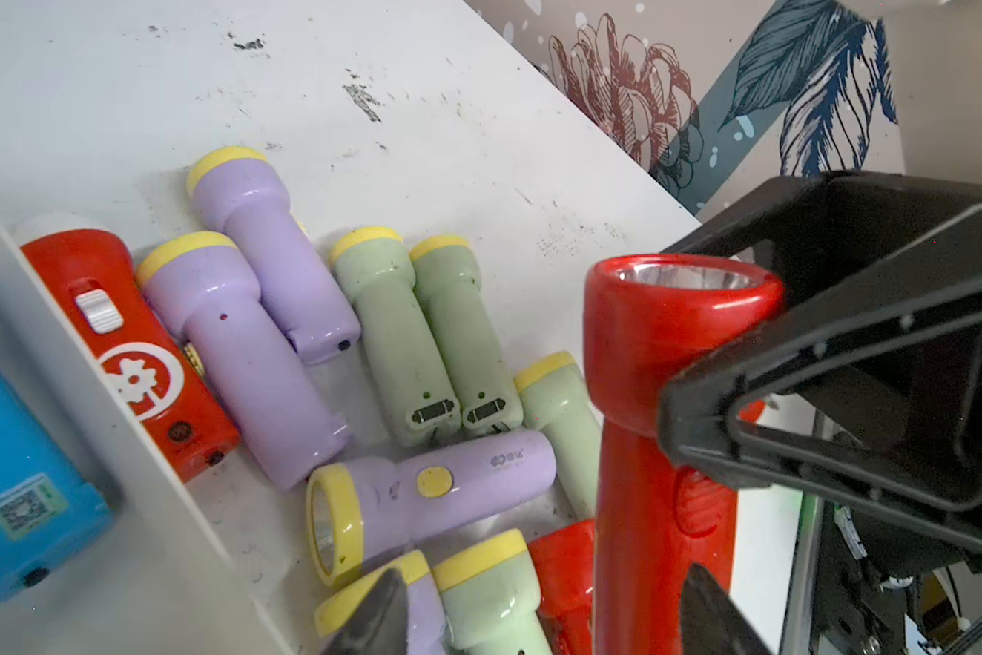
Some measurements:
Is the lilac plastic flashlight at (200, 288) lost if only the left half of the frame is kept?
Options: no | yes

no

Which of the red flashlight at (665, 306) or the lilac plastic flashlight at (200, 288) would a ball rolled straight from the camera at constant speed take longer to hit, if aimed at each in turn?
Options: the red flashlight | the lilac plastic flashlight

the lilac plastic flashlight

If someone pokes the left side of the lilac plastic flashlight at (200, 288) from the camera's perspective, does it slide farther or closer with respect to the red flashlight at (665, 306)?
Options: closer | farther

closer

